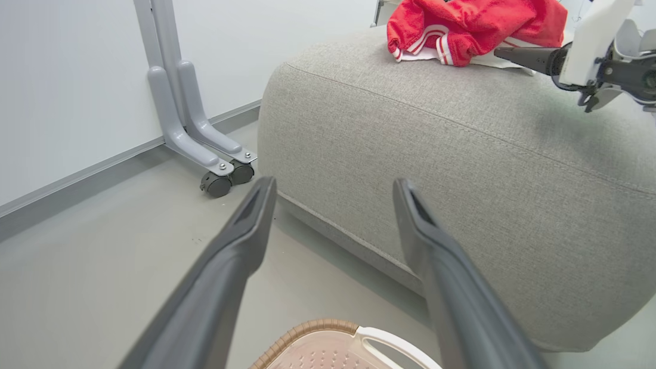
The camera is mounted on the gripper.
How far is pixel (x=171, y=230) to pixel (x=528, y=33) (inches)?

25.4 inches.

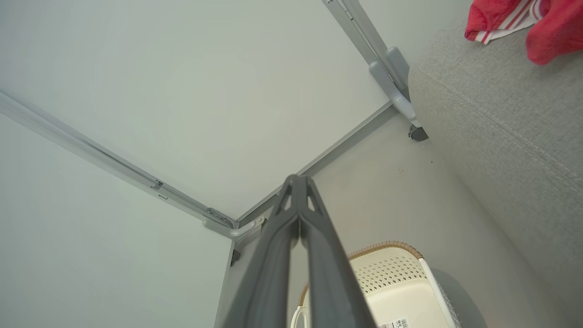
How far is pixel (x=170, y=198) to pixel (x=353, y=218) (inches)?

29.4 inches.

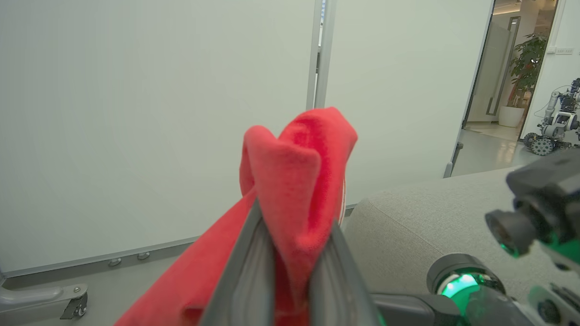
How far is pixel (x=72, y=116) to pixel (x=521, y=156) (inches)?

156.3 inches.

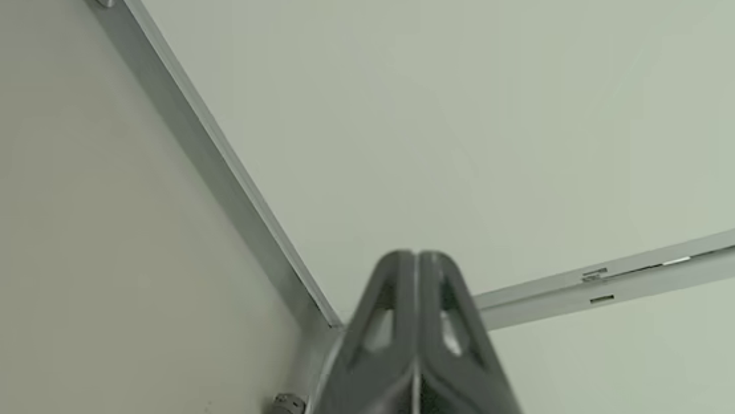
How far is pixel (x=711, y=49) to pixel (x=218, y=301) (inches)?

26.8 inches.

